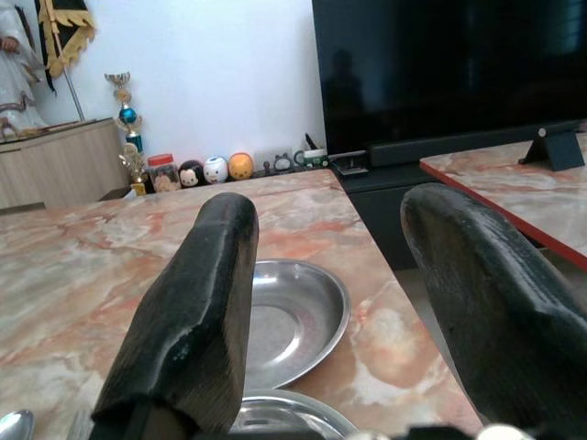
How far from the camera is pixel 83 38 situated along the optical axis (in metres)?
1.34

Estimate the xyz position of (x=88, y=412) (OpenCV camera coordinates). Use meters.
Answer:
(-0.161, 0.153, 0.290)

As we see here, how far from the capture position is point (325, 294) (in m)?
0.37

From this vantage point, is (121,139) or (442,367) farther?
(121,139)

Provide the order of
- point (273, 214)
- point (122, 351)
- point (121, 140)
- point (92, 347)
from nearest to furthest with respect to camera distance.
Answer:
point (122, 351) < point (92, 347) < point (273, 214) < point (121, 140)

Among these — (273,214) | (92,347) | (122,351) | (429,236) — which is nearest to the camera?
(122,351)

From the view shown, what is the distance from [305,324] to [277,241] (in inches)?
7.95

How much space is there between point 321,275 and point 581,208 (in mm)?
383

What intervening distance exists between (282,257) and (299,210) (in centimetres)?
17.4

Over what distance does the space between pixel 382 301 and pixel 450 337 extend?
0.30 m

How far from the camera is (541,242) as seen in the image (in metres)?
0.46

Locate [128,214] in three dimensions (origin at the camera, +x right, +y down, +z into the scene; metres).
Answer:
(-0.343, -0.005, 0.768)

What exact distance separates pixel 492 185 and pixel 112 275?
617mm

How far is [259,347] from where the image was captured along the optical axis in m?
0.33

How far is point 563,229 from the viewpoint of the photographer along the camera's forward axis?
45.0 centimetres

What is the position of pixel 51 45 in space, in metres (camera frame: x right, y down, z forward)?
(-0.874, -0.622, 1.332)

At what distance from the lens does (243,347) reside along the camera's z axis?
0.244ft

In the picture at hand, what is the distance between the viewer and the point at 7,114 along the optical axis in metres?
1.18

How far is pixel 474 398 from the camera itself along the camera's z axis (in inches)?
2.88

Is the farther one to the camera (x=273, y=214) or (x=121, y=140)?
(x=121, y=140)

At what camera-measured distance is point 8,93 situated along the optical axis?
3.901 ft

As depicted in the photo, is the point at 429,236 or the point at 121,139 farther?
the point at 121,139
